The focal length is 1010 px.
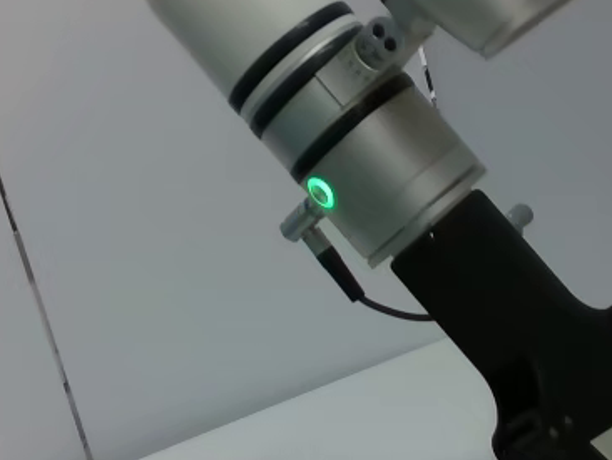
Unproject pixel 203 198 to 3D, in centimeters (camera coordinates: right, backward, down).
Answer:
(-9.1, -90.4, -2.8)

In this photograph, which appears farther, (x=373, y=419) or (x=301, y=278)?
(x=301, y=278)

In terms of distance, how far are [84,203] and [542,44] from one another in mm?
403

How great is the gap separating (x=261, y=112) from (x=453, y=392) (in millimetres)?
472

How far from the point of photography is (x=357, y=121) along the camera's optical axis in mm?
358

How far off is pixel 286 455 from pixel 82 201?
0.286 metres

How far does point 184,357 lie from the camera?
2.953 ft

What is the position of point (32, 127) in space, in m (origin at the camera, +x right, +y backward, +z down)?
(-0.226, -0.854, -0.084)

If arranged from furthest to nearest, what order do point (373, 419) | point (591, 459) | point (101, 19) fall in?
point (101, 19), point (373, 419), point (591, 459)

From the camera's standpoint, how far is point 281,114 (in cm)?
36.6

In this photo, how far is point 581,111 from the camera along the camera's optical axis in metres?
0.802

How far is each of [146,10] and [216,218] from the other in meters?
0.188

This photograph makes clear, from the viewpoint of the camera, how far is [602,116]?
2.567 feet

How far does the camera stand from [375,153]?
1.171ft

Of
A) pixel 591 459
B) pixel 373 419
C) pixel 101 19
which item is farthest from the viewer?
pixel 101 19

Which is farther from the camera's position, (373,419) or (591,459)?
(373,419)

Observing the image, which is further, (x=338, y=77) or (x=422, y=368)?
(x=422, y=368)

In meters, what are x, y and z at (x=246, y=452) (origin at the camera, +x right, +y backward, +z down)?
(-0.047, -0.791, 0.175)

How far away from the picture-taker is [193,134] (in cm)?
90.0

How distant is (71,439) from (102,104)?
287 millimetres

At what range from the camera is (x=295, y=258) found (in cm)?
93.3

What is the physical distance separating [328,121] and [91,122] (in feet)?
1.797

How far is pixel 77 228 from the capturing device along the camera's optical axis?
869mm
